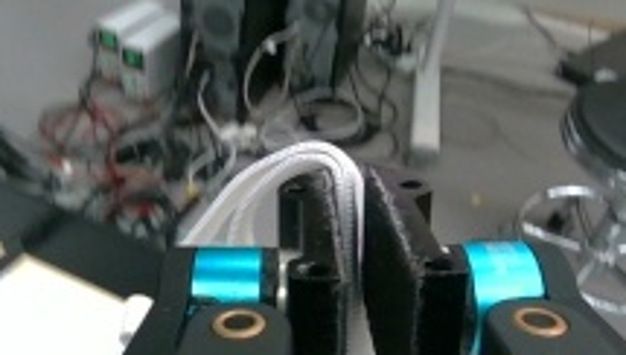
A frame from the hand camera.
**Question:** Is pixel 202,77 more distant from the camera than 0.9 m?
[a] No
[b] Yes
**Answer:** b

**Question:** What is the distance between the camera and pixel 411,202?
[a] 0.10 m
[b] 0.19 m
**Answer:** a

**Question:** Could you estimate how far pixel 324,36 is from the camera?
[a] 1.63 m
[b] 0.90 m
**Answer:** a

**Question:** From the camera, how far is pixel 59,77?
[a] 1.04 m
[b] 1.74 m
[c] 2.92 m
[d] 0.62 m
**Answer:** b

**Question:** Range to pixel 476,114?
[a] 1.16 m
[b] 1.79 m
[c] 2.76 m
**Answer:** b

